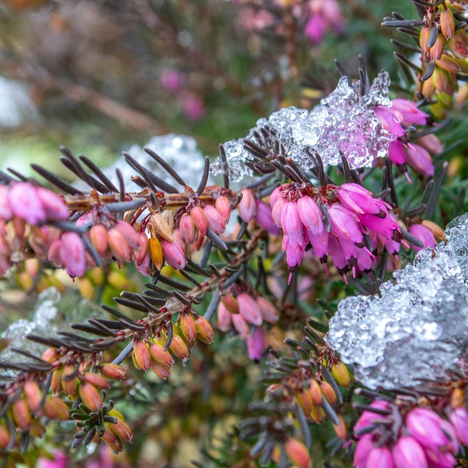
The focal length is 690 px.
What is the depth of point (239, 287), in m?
0.117
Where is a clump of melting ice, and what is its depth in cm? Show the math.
Pixel: (323, 130)
Endpoints: (211, 165), (389, 105)
Span in the image = √((389 − 211)² + (165 − 105)²) = 188 px
True span ≈ 3.0 cm
Depth = focal length × true span ÷ span in the image = 690 × 3.0 ÷ 188 = 11.0 cm
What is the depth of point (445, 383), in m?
0.096
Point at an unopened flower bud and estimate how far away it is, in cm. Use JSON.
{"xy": [156, 252], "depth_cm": 10.1}
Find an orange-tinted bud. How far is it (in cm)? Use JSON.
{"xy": [119, 245], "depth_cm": 9.3}
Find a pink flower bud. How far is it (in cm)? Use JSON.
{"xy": [72, 254], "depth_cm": 9.1}
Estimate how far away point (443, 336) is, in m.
0.099
